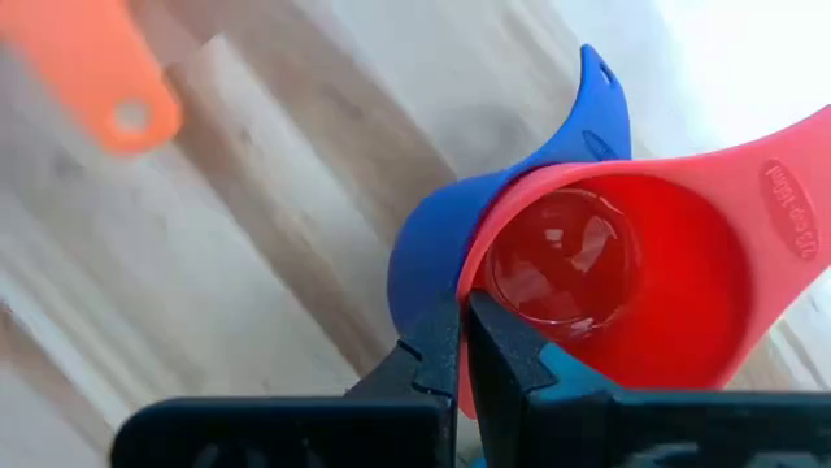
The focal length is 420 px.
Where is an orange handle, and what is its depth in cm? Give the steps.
Position in the image: (75, 37)
Edges: (56, 94), (134, 25)
Apparent size = √((134 - 56)² + (94 - 25)²) = 104 px
Physical size ≈ 3.3 cm
Depth = focal length · physical size / apparent size = 420 · 3.3 / 104 = 13.3 cm
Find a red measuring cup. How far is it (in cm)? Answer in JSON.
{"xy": [653, 258], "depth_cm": 12.1}
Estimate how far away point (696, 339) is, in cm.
11.2
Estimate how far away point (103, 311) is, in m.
0.170
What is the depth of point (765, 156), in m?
0.095
